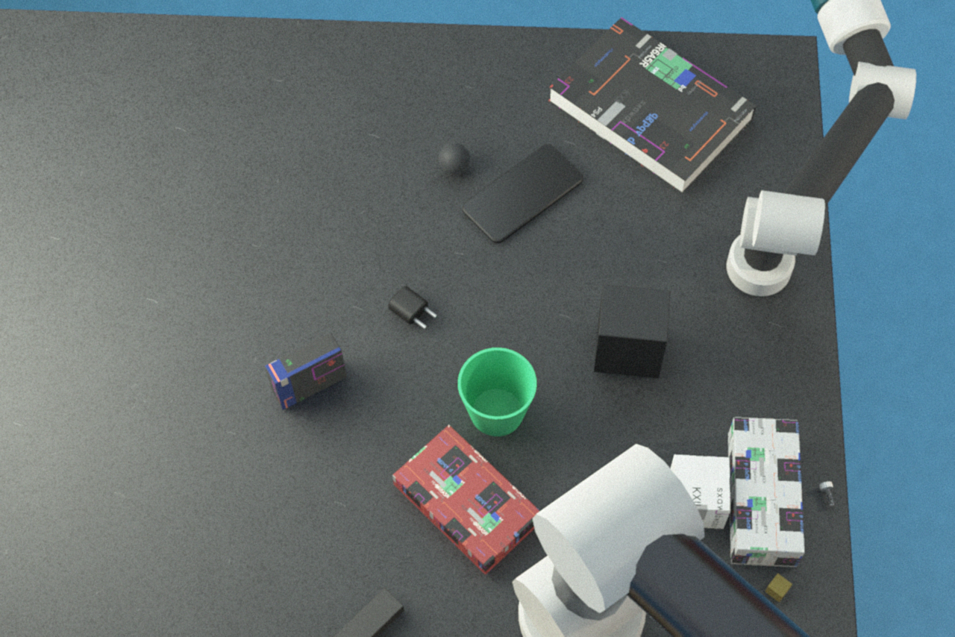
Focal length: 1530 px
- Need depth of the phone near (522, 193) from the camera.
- 190 cm
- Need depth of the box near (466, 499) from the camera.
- 169 cm
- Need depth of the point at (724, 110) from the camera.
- 193 cm
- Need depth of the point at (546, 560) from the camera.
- 157 cm
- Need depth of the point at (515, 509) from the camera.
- 169 cm
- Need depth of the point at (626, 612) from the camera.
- 155 cm
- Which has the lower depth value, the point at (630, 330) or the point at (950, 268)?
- the point at (630, 330)
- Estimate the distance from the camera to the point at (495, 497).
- 169 cm
